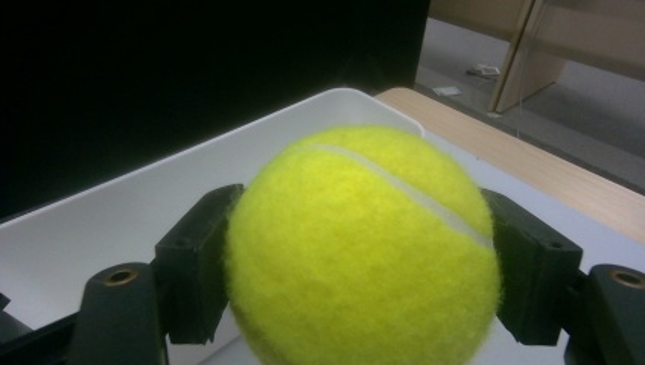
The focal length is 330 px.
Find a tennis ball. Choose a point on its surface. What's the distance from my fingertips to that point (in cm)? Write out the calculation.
Where the fingertips would meet: at (348, 201), depth ≈ 11.2 cm
Tennis ball: at (364, 274), depth ≈ 6.3 cm
Forward = object depth - fingertip depth = 6.3 - 11.2 = -4.9 cm
Right of the fingertips ≈ -0.1 cm
Down from the fingertips ≈ 1.1 cm
Straight-line distance = √(forward² + right² + down²) = √((-4.9)² + (-0.1)² + 1.1²) = 5.0 cm
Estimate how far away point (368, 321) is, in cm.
6.3
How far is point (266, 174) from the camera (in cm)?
7.5
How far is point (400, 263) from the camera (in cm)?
6.4
